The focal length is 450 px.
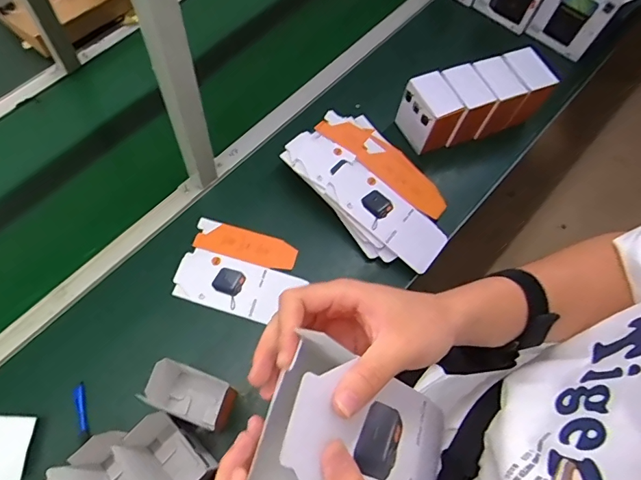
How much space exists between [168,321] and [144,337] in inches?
1.88

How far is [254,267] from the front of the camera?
2.568 ft

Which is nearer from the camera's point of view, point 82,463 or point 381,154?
point 82,463

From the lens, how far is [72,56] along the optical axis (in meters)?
0.92

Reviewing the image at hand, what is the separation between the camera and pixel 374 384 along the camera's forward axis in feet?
0.89

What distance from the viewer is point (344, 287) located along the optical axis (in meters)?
0.31

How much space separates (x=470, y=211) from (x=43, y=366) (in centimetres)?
76.7

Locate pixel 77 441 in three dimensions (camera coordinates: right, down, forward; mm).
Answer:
(-366, 304, 639)

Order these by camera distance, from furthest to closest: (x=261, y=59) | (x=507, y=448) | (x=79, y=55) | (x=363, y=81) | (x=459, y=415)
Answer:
(x=261, y=59)
(x=363, y=81)
(x=79, y=55)
(x=459, y=415)
(x=507, y=448)

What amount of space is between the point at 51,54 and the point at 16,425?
0.73 metres

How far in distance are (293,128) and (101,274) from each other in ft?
1.44

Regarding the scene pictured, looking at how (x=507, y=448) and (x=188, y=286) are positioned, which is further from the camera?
(x=188, y=286)

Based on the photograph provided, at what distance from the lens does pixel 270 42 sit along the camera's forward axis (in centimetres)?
186.9

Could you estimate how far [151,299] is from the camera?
73.8 centimetres

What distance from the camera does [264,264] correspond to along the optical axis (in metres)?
0.79

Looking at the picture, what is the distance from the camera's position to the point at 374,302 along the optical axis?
0.31 m

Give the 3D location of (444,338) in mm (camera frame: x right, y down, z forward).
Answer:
(86, 69, 321)

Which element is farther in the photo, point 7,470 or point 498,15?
point 498,15

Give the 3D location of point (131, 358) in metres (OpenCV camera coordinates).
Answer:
(-0.313, 0.197, 0.714)

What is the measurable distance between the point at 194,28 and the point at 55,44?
43.11 inches

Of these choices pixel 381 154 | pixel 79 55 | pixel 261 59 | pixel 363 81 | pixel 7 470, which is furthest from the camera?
pixel 261 59

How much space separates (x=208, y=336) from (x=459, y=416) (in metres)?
0.46

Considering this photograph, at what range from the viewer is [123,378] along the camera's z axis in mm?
701
